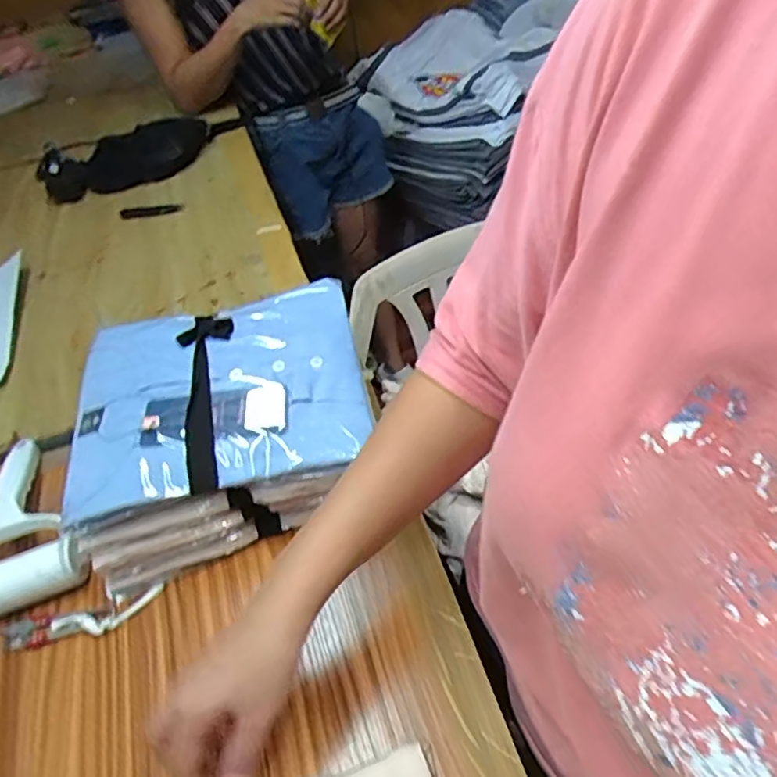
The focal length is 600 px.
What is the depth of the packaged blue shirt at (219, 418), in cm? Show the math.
Edges: (68, 463), (369, 395)
True size ≈ 26.7 cm
Size in pixels = sqrt((369 - 68)^2 + (463 - 395)^2) = 309 px
Depth = focal length * true size / size in pixels = 600 * 26.7 / 309 = 51.8 cm
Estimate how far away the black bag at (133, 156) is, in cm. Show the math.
Edges: (36, 177), (209, 132)
True size ≈ 29.5 cm
Size in pixels = sqrt((209 - 36)^2 + (177 - 132)^2) = 179 px
Depth = focal length * true size / size in pixels = 600 * 29.5 / 179 = 98.9 cm
